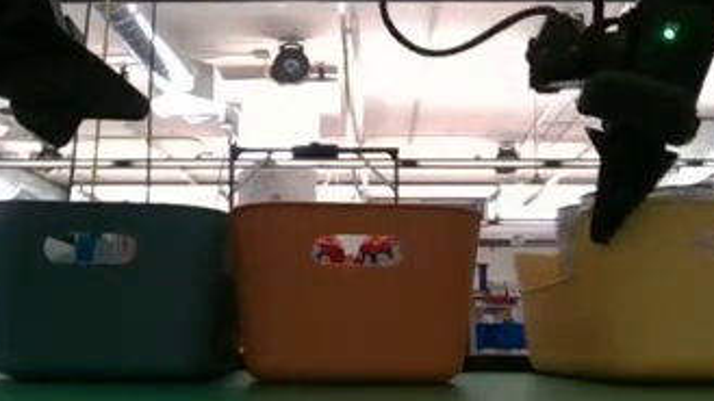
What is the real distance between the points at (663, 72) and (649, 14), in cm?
3.7
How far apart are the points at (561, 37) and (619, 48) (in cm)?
3.7
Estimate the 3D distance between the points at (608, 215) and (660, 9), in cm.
13.0
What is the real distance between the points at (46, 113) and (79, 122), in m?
0.08
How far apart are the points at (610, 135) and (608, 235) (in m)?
0.07
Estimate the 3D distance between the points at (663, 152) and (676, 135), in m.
0.06
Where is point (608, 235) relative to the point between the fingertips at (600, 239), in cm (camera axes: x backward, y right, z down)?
0.8, 0.3, -0.3
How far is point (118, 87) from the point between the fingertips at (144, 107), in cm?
1.6
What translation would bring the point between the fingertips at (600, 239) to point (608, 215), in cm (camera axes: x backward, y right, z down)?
1.2, 0.2, -1.5
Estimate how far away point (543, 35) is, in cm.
44.0
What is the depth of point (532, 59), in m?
0.45
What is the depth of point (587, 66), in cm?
44.8
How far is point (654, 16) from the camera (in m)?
0.43
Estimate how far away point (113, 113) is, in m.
0.37
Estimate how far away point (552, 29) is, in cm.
43.8
